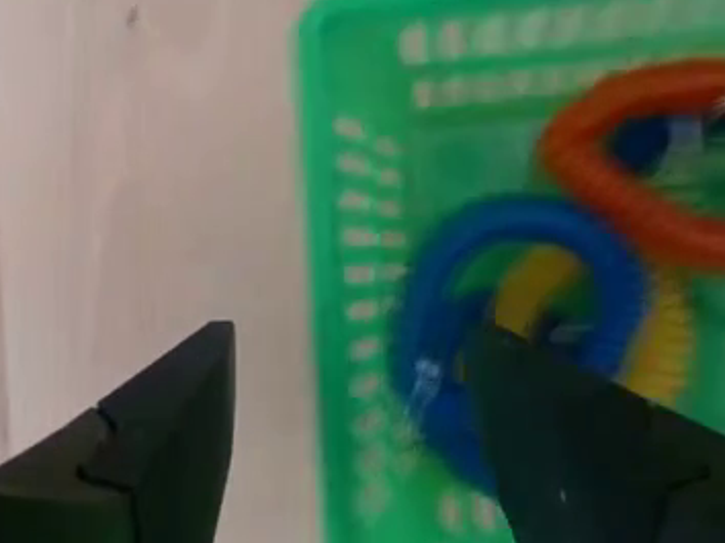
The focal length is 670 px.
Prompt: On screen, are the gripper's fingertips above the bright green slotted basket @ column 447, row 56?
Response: No.

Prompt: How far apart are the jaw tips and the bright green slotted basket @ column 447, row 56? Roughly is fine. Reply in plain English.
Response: Distance is 3 inches.

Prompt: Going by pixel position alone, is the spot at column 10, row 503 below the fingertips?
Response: Yes.

